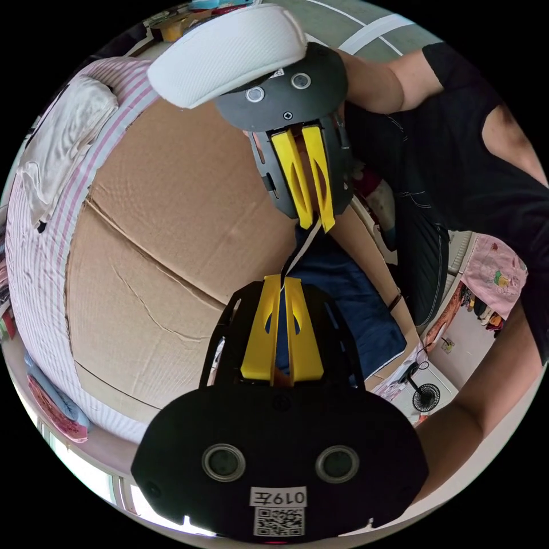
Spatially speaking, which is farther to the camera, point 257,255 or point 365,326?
point 365,326

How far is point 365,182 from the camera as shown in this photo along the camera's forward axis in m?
0.512

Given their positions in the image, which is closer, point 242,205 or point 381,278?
point 242,205

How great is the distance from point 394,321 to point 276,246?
0.426 m

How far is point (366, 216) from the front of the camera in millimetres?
281

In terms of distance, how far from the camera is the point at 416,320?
0.506m

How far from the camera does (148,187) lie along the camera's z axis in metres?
0.170

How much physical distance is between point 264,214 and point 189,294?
18.0 cm

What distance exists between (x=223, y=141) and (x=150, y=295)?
276 mm

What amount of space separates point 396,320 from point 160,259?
65.4cm

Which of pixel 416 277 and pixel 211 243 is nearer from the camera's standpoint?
pixel 211 243

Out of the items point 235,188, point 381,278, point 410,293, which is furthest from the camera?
point 410,293

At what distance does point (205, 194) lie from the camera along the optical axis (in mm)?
200

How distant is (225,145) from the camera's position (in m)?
0.181

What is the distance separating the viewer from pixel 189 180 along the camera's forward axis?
0.186 m

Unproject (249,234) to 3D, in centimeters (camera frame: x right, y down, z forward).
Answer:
(-4.3, -6.8, 23.9)

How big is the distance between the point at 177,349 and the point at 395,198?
85.8 centimetres

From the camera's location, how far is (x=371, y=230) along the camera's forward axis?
0.299 meters

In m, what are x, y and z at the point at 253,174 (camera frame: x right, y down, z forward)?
(-0.035, -0.154, 0.208)

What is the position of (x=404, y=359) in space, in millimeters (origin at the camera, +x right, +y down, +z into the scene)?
(709, 447, 658)

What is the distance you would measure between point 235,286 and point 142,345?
10.52 inches

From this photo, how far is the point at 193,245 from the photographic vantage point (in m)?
0.222

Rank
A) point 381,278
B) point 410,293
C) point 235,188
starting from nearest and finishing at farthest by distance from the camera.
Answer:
point 235,188
point 381,278
point 410,293
